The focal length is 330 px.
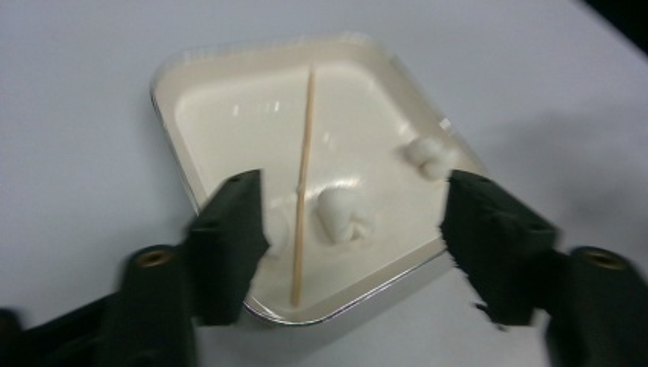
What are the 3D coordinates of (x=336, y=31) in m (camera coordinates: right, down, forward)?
(0.010, -0.117, 0.254)

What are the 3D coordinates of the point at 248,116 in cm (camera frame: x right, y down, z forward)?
(-4.3, -3.8, 18.9)

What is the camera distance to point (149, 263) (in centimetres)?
6.6

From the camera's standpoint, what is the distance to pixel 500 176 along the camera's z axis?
0.715ft

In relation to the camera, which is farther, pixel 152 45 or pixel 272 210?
pixel 152 45

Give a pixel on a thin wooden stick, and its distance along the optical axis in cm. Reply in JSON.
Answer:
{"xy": [303, 184], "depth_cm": 17.5}

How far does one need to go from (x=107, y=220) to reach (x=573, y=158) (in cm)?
30.3

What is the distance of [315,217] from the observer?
0.167 metres

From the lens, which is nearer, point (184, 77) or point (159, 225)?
point (159, 225)

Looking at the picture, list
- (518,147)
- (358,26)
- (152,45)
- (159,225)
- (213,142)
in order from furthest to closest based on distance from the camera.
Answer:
1. (358,26)
2. (518,147)
3. (152,45)
4. (213,142)
5. (159,225)

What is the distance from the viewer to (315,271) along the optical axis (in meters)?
0.153

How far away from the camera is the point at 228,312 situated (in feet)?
0.242

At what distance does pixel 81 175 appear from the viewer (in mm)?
151

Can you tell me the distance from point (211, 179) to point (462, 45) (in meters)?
0.248

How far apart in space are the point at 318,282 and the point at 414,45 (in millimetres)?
213

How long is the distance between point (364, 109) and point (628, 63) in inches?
13.50

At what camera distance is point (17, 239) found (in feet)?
0.431

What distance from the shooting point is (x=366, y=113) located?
0.703 feet
